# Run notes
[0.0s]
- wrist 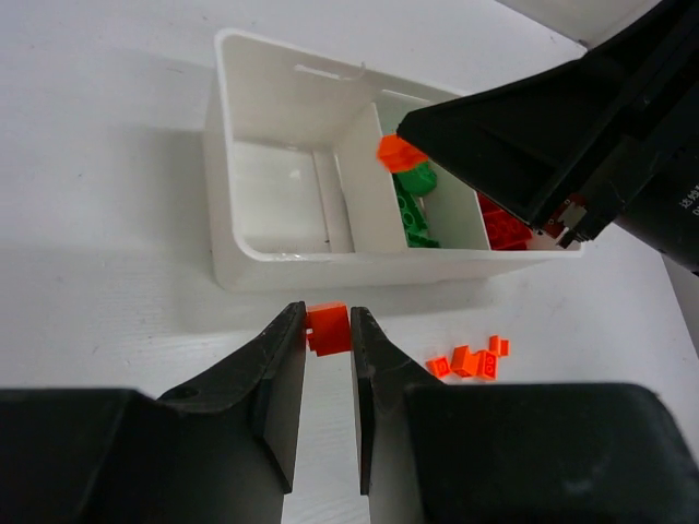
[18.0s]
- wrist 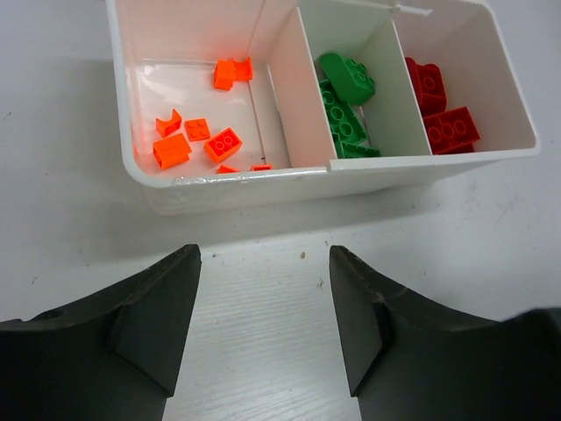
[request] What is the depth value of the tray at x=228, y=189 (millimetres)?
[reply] Roughly 187mm
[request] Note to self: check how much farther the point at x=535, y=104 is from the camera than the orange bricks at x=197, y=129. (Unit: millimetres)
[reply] Roughly 191mm
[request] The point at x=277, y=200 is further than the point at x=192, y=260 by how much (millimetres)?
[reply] Roughly 123mm
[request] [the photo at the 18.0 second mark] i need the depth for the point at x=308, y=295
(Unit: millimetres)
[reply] Roughly 266mm
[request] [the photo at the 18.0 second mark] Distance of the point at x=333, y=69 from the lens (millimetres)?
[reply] Roughly 294mm
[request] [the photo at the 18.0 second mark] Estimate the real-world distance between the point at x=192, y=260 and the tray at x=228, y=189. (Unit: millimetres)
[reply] Roughly 61mm
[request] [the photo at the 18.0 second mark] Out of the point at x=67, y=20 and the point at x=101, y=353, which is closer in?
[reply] The point at x=101, y=353
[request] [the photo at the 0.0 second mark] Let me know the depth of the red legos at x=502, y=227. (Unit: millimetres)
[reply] Roughly 372mm
